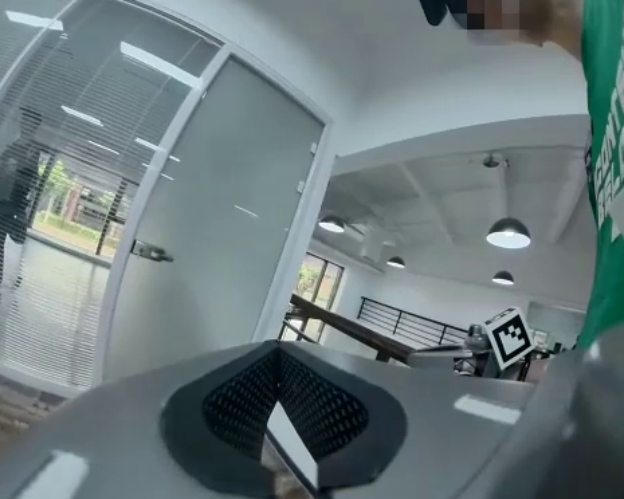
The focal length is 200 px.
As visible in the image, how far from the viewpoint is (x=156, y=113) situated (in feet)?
2.306

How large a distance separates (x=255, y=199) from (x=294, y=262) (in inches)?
19.09

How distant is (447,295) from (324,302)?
3.858 metres

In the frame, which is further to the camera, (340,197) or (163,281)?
(340,197)

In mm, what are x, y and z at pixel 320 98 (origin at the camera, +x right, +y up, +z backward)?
(97, 1157, -1340)

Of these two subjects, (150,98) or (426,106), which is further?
(426,106)

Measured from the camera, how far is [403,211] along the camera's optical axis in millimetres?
4878

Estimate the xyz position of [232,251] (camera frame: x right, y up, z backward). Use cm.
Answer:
(-45.9, -1.3, -111.3)

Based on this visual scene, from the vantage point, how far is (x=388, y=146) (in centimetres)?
127.7

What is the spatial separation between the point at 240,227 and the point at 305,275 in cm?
502.5

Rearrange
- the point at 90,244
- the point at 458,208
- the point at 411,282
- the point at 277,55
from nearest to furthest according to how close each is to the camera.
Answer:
the point at 90,244
the point at 277,55
the point at 458,208
the point at 411,282

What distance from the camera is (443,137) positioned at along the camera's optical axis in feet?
3.378

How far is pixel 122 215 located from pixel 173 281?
427mm

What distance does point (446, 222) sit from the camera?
475.2 centimetres

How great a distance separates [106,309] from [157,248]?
409 millimetres

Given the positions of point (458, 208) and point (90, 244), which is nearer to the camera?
point (90, 244)

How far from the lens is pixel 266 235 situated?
1244 millimetres

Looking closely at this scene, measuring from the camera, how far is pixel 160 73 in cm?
65.4

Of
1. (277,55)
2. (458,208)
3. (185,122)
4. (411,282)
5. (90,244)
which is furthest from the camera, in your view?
(411,282)

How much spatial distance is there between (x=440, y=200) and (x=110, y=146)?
496.1 centimetres

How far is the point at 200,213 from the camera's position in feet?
3.166

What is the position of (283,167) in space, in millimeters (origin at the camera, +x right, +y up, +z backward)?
(-176, 547, -1261)

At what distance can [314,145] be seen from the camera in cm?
140.9
